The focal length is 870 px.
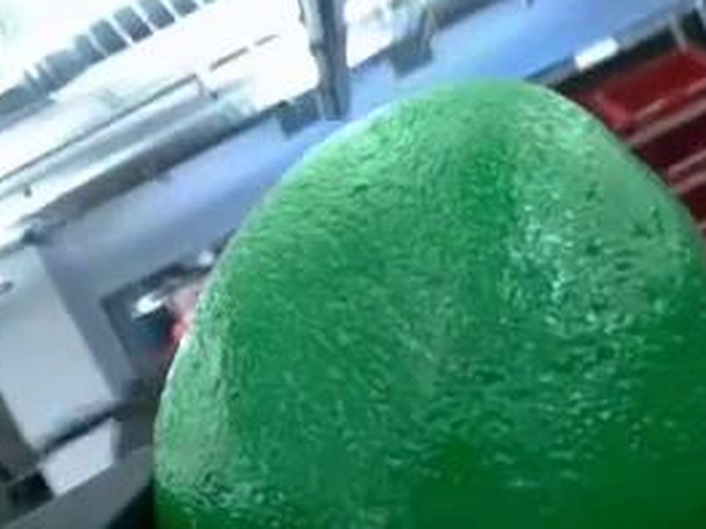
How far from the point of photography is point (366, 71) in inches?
196.53

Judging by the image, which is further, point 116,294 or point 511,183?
point 116,294

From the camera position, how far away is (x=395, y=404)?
7.8 centimetres

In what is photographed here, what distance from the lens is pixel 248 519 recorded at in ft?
0.264

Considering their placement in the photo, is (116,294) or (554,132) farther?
(116,294)

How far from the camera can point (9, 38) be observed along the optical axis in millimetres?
4109

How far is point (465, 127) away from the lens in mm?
88

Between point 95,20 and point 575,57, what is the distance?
2.424m

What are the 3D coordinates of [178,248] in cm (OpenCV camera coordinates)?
(-101.6, -8.7, 507.2)

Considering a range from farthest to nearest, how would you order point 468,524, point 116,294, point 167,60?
point 116,294 → point 167,60 → point 468,524

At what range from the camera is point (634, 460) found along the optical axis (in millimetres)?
77

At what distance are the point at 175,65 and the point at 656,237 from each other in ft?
15.441

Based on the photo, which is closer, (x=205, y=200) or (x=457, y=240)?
(x=457, y=240)

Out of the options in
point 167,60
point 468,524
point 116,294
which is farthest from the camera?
point 116,294

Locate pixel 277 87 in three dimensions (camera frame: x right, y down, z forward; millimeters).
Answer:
(-423, -986, 4960)

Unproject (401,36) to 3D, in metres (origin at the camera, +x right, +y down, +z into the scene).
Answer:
(0.269, -1.268, 4.965)

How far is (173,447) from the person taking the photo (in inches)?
3.54

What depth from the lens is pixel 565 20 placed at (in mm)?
4896

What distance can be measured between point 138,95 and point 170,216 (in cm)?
74.1

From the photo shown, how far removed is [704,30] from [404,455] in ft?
16.232

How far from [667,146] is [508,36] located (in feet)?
3.616

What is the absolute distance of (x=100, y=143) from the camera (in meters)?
4.732
